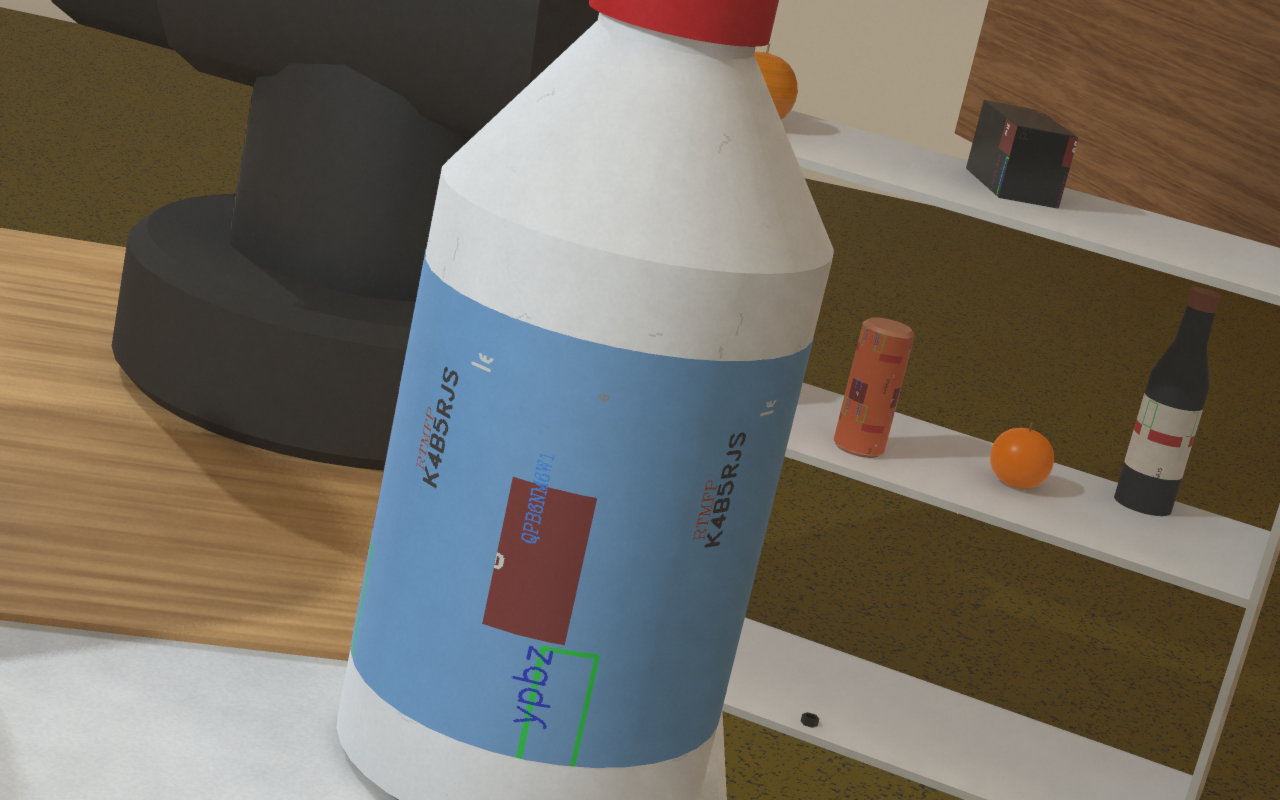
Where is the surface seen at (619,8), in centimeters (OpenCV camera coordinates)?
(-0.3, -6.2, 36.3)

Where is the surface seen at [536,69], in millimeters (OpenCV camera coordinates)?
(-23, -72, 504)

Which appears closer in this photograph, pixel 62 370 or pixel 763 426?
pixel 763 426

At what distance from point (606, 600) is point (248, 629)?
9.7 centimetres

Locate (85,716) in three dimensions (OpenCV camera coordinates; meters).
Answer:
(-0.095, 0.054, 0.396)

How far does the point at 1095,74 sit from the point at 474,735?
5.277 metres

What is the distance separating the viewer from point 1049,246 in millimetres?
4915

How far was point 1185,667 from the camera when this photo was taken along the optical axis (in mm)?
2777

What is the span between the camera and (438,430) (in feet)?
1.223

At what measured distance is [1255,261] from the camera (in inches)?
87.37

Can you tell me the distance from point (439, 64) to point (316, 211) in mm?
49

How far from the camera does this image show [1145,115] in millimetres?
5293

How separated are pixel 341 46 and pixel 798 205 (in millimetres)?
177

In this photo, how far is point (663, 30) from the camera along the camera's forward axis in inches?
14.18

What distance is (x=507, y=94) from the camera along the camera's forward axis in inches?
19.96

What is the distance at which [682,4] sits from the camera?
1.177 ft

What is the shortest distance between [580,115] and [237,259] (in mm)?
201

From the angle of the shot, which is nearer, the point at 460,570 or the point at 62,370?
the point at 460,570

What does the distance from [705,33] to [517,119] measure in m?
0.034

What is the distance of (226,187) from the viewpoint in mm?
3939
